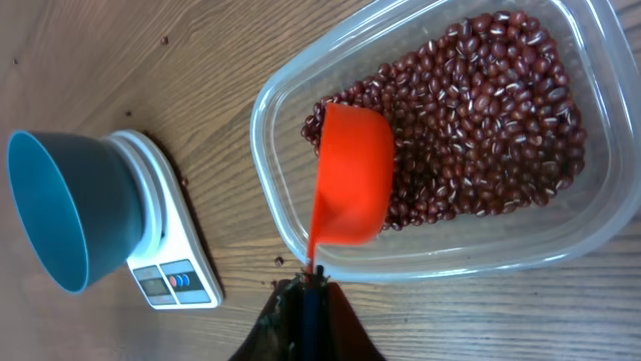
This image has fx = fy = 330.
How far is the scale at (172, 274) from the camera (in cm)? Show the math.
True span ~ 21.7 cm
Edges: (116, 131), (186, 308)
Apparent span = sqrt((186 - 116)**2 + (308 - 131)**2) = 190 px
Depth = focal length * true span / apparent span = 330 * 21.7 / 190 = 37.7 cm
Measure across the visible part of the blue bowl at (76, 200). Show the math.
True span ~ 14.0 cm
Edges: (45, 133), (110, 272)
Apparent span = sqrt((110 - 45)**2 + (272 - 133)**2) = 153 px
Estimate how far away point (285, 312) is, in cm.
7.1
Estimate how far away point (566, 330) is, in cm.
18.4
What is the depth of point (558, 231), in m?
0.175
